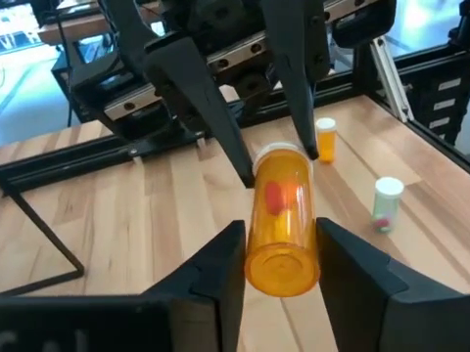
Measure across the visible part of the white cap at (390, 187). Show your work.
True size ≈ 2.6 cm
Endpoints: (376, 187), (403, 187)
Apparent size = 403 − 376 = 27 px
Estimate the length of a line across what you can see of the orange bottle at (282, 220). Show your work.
True size ≈ 2.0 cm
Endpoints: (252, 220), (313, 220)
Apparent size = 313 − 252 = 61 px
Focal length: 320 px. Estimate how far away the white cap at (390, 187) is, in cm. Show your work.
Distance from the camera = focal length × true size ÷ apparent size = 320 × 2.6 ÷ 27 = 30.8 cm
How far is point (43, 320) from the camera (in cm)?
3.6
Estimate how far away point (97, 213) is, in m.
0.447
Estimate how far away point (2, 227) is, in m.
0.455
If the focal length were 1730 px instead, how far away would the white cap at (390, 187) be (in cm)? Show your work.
Distance from the camera = focal length × true size ÷ apparent size = 1730 × 2.6 ÷ 27 = 166.6 cm
